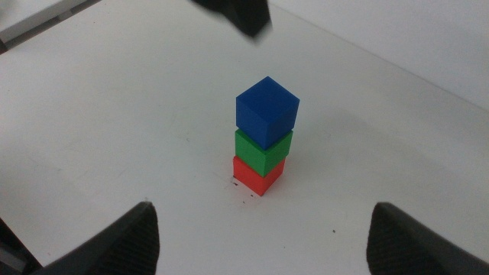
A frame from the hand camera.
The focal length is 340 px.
the blue cube at (267, 104) lateral position vs fingertips (cm; use signs: + is right):
2
the blue cube at (267, 104) offset from the fingertips along pointing direction (cm):
25
distance, fingertips to the green cube at (262, 160) (cm):
28
